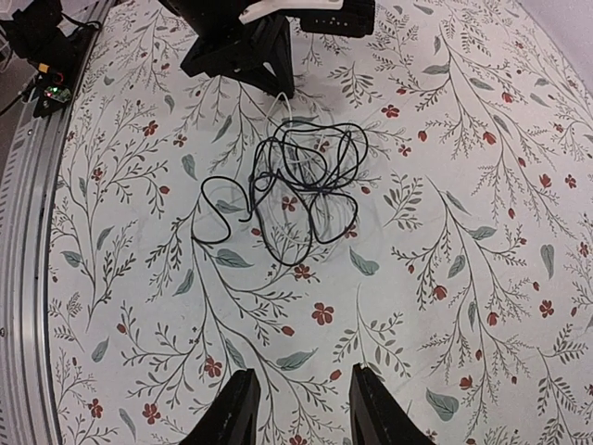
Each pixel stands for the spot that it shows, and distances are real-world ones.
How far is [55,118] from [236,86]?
0.275 m

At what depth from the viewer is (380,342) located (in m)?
0.219

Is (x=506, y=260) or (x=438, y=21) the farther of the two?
(x=438, y=21)

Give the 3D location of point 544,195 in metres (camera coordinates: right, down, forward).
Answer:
(0.242, -0.025, 0.244)

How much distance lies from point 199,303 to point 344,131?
19.7cm

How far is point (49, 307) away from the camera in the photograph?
9.72 inches

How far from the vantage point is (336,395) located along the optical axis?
209mm

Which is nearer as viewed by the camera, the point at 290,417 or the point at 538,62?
the point at 290,417

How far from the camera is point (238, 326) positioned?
23.2cm

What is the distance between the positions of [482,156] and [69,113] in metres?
0.499

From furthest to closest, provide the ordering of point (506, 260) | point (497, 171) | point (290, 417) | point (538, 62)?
point (538, 62)
point (497, 171)
point (506, 260)
point (290, 417)

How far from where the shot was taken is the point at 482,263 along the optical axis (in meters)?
0.230

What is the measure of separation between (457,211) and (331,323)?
141mm

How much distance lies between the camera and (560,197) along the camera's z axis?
0.792 feet

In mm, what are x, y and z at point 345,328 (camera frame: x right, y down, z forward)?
(35, 80, 225)

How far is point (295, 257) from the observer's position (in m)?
0.247

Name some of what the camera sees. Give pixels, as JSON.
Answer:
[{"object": "cables", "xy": [296, 181]}]

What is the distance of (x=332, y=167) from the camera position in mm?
270
